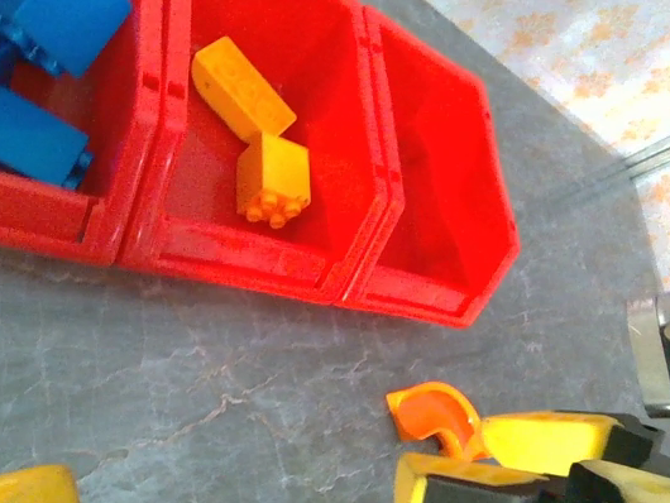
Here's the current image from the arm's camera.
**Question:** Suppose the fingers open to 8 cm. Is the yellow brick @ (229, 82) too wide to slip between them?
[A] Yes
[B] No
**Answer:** B

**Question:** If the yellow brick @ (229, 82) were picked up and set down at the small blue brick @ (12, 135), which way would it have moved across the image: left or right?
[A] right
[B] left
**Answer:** B

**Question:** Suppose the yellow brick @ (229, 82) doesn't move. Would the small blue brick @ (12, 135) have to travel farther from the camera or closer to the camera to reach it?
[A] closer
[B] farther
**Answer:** B

